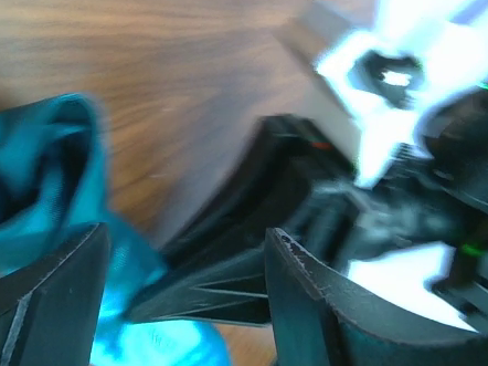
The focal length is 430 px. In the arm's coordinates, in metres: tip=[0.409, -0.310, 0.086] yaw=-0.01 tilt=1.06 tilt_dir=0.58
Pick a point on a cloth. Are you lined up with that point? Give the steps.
Cloth: at (19, 171)
Spot straight below the gripper: (53, 190)
Error right in the picture: about -0.032 m
Error up in the picture: about 0.024 m
Picture right, in the arm's axes = (cos(yaw), sin(yaw)) = (cos(-0.01), sin(-0.01)) = (1.000, -0.010)
Picture up, in the arm's axes = (-sin(yaw), cos(yaw)) = (0.010, 1.000)
Move = error right * picture right + error up * picture up = -0.032 * (1.000, -0.010) + 0.024 * (0.010, 1.000) = (-0.032, 0.024) m
Target = tip + move = (0.409, -0.310) + (-0.032, 0.024) = (0.377, -0.286) m
Distance to move = sqrt((-0.032)^2 + 0.024^2) = 0.040 m
Lined up (within 0.02 m)? 0.040 >= 0.02, so no
